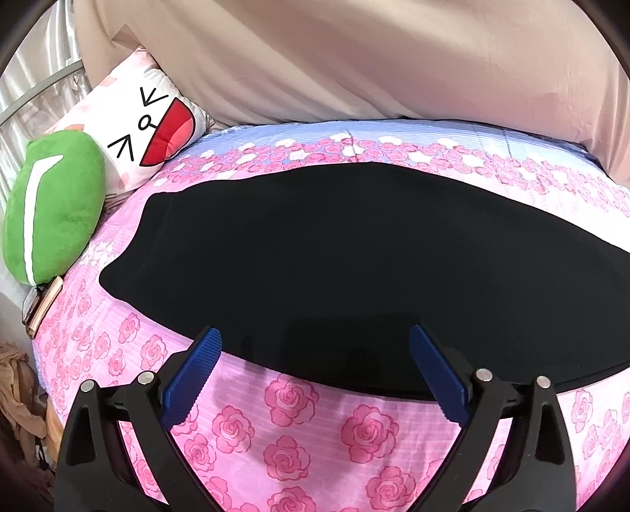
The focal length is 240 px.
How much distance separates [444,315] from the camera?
14.9 cm

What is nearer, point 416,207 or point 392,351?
point 392,351

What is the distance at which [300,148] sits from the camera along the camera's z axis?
15.16 inches

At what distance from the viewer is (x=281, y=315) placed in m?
0.172

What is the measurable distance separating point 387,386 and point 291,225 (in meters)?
0.160

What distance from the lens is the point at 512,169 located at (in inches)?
10.34

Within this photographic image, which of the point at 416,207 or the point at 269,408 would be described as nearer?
the point at 269,408

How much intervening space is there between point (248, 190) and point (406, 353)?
0.227m

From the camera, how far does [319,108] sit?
420 millimetres

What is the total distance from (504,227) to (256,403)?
0.856 feet

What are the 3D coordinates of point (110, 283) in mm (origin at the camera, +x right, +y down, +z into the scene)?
(-242, 32, 211)

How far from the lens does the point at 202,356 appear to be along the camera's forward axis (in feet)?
0.304

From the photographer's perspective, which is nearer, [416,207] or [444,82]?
[416,207]

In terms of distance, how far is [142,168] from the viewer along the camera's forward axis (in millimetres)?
436

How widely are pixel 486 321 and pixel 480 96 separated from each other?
37.4 cm

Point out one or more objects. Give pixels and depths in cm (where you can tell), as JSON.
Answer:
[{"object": "phone", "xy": [39, 307]}, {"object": "green plush pillow", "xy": [51, 205]}, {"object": "pink rose-print bedsheet", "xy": [291, 425], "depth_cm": 12.7}, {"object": "white cartoon-face pillow", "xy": [145, 122], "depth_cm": 38.9}, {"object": "beige curtain", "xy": [354, 55], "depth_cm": 28.4}]

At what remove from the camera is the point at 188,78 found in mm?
396

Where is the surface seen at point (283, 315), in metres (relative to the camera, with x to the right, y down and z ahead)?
(-0.022, 0.043, 0.172)
